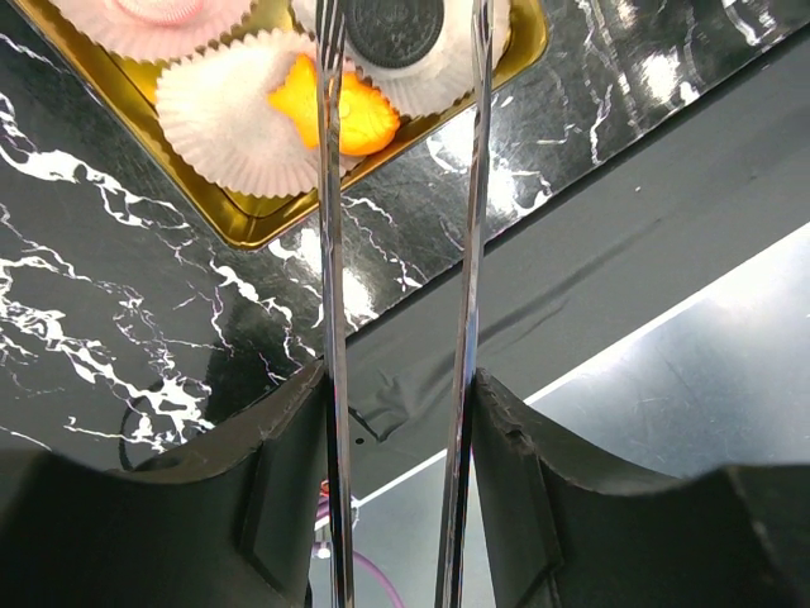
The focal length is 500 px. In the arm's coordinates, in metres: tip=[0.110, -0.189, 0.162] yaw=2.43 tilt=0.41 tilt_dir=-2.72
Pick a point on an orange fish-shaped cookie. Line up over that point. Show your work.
Orange fish-shaped cookie: at (370, 120)
Where the gripper would land: (354, 214)
Offset right in the picture ~ 0.006 m
Offset up in the picture ~ 0.056 m
Picture right, in the arm's axes = (cos(yaw), sin(yaw)) = (cos(2.43), sin(2.43)) = (-0.757, 0.653)
Picture up, in the arm's axes = (-sin(yaw), cos(yaw)) = (-0.653, -0.757)
Move = offset right * picture right + offset up * picture up = 0.006 * (-0.757, 0.653) + 0.056 * (-0.653, -0.757) = (-0.041, -0.038) m
Goal = tip + move = (0.110, -0.189) + (-0.041, -0.038) = (0.069, -0.227) m
Length of the move = sqrt((-0.041)**2 + (-0.038)**2) = 0.056 m
Lined up already (within 0.02 m)? 0.056 >= 0.02, so no
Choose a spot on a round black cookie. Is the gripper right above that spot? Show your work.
Round black cookie: at (392, 32)
Where the gripper would land: (354, 214)
Offset right in the picture ~ 0.019 m
Offset up in the picture ~ 0.093 m
Picture right, in the arm's axes = (cos(yaw), sin(yaw)) = (cos(2.43), sin(2.43)) = (-0.757, 0.653)
Picture up, in the arm's axes = (-sin(yaw), cos(yaw)) = (-0.653, -0.757)
Move = offset right * picture right + offset up * picture up = 0.019 * (-0.757, 0.653) + 0.093 * (-0.653, -0.757) = (-0.075, -0.058) m
Goal = tip + move = (0.110, -0.189) + (-0.075, -0.058) = (0.035, -0.247) m
Length of the move = sqrt((-0.075)**2 + (-0.058)**2) = 0.095 m
Lined up (within 0.02 m)? 0.095 >= 0.02, so no
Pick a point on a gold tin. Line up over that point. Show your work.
Gold tin: at (246, 221)
Where the gripper would land: (354, 214)
Offset right in the picture ~ -0.058 m
Offset up in the picture ~ 0.005 m
Picture right, in the arm's axes = (cos(yaw), sin(yaw)) = (cos(2.43), sin(2.43)) = (-0.757, 0.653)
Picture up, in the arm's axes = (-sin(yaw), cos(yaw)) = (-0.653, -0.757)
Move = offset right * picture right + offset up * picture up = -0.058 * (-0.757, 0.653) + 0.005 * (-0.653, -0.757) = (0.041, -0.042) m
Goal = tip + move = (0.110, -0.189) + (0.041, -0.042) = (0.151, -0.231) m
Length of the move = sqrt(0.041**2 + (-0.042)**2) = 0.059 m
Lined up already (within 0.02 m)? 0.059 >= 0.02, so no
